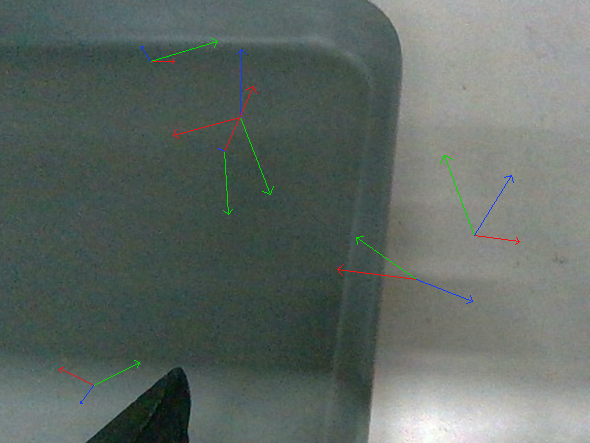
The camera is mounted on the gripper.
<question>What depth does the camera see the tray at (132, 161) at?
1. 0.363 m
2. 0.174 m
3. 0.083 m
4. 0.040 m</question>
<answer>2. 0.174 m</answer>
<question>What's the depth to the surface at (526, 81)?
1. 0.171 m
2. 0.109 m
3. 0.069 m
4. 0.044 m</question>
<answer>1. 0.171 m</answer>
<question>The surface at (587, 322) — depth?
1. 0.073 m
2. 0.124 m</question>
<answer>2. 0.124 m</answer>
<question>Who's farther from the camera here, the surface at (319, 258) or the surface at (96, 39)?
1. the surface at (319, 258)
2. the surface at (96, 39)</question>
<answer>2. the surface at (96, 39)</answer>
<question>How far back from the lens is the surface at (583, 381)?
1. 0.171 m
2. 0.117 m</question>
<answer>2. 0.117 m</answer>
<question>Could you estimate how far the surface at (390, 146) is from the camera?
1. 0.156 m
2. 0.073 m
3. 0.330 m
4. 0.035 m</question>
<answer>1. 0.156 m</answer>
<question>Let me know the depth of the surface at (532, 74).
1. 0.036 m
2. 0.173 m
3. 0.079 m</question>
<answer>2. 0.173 m</answer>
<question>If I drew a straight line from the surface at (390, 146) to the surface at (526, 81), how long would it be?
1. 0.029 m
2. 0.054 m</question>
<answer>2. 0.054 m</answer>
